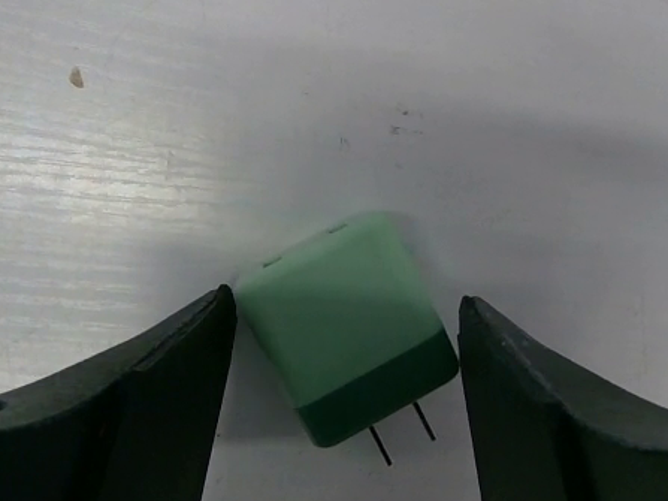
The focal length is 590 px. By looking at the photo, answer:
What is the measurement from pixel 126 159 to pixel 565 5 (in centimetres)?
12.5

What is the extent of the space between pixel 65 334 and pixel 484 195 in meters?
0.116

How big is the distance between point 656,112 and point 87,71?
0.510 ft

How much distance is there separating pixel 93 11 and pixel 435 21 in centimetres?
8.6

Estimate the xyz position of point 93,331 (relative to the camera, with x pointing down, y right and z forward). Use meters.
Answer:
(0.020, -0.061, 0.152)

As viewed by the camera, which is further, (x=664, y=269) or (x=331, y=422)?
(x=664, y=269)

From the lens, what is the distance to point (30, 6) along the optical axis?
142 millimetres

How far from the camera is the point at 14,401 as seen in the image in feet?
0.265

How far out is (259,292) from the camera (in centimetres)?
13.4

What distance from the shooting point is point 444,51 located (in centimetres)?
15.4

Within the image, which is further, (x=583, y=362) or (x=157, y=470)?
(x=583, y=362)

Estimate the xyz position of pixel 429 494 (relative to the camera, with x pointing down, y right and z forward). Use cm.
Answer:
(7.0, 2.8, 16.8)

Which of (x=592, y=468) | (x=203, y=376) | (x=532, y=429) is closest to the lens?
(x=592, y=468)

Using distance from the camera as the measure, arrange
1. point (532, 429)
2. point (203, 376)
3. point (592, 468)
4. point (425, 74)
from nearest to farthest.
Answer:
1. point (592, 468)
2. point (532, 429)
3. point (203, 376)
4. point (425, 74)

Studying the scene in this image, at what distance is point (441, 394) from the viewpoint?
0.542ft

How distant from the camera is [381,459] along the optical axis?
165mm

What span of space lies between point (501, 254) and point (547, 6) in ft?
0.230

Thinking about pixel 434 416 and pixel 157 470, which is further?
pixel 434 416

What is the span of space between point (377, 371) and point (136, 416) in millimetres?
59

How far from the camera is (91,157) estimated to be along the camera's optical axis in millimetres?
147

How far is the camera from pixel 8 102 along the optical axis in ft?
0.471

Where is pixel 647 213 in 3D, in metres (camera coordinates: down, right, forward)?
(-0.011, 0.093, 0.167)

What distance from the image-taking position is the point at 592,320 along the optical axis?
0.552 ft
